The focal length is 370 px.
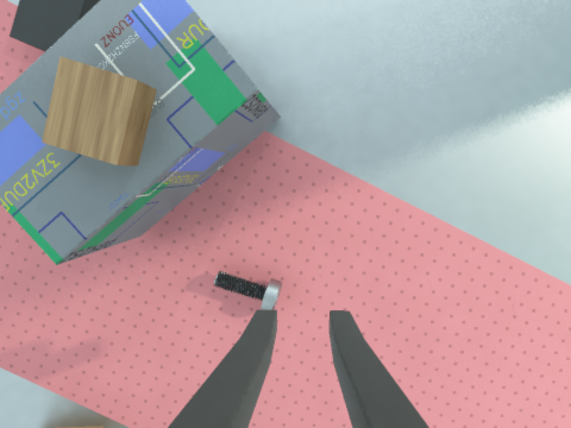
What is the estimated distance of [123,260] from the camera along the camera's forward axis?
275 mm

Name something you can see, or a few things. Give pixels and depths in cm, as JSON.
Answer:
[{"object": "block", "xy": [98, 113], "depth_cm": 16.1}, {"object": "bolt", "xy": [250, 288], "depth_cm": 25.1}, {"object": "box", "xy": [175, 145], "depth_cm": 17.6}]

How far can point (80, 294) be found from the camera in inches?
11.10

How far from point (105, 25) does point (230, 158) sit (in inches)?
4.01

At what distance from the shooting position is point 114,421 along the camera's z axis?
11.47 inches

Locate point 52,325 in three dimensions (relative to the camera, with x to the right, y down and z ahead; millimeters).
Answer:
(-168, 81, 287)

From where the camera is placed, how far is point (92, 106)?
0.161m

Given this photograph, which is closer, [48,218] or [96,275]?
[48,218]

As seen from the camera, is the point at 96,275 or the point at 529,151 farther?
the point at 96,275

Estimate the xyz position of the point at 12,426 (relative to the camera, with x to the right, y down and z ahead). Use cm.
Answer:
(-20.5, 16.1, 30.1)

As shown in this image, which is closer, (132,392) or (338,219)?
(338,219)

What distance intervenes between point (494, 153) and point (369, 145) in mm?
85

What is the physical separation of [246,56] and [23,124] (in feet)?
0.434

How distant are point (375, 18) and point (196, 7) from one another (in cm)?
11.8

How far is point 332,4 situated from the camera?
23.9 centimetres

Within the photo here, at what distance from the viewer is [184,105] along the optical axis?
17.4 cm

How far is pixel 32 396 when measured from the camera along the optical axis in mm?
296

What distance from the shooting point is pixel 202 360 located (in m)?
0.277
